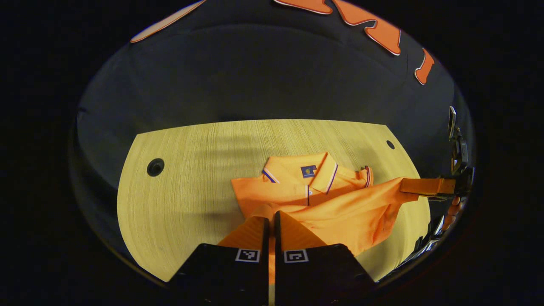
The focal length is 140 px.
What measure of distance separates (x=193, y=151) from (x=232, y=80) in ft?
0.706

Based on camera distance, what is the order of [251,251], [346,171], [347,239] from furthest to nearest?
[346,171], [347,239], [251,251]

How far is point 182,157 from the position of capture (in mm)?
287

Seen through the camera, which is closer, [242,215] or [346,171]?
[242,215]

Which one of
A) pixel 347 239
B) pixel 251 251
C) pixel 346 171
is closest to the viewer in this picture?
pixel 251 251

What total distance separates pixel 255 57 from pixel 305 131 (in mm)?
280

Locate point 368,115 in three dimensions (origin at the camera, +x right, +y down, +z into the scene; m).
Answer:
(0.416, -0.198, 0.456)

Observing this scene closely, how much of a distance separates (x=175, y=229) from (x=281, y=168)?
0.277m

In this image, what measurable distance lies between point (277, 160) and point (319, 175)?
0.345 ft

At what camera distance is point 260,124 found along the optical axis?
1.292 feet

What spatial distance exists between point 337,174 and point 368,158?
172mm

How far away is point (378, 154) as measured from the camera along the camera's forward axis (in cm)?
39.5

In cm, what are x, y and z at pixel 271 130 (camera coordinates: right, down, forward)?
(-0.3, -8.3, 38.4)

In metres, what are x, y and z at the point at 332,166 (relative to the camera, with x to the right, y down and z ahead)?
(0.149, 0.029, 0.316)

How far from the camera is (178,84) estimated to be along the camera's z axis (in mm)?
217

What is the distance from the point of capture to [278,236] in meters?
0.094

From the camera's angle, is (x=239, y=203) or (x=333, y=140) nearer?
(x=239, y=203)

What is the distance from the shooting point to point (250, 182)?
0.267 m

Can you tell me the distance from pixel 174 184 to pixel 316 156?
347 millimetres

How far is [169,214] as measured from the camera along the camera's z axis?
196mm

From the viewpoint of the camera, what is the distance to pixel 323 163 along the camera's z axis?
1.039ft

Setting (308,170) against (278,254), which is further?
(308,170)

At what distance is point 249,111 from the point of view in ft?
1.201
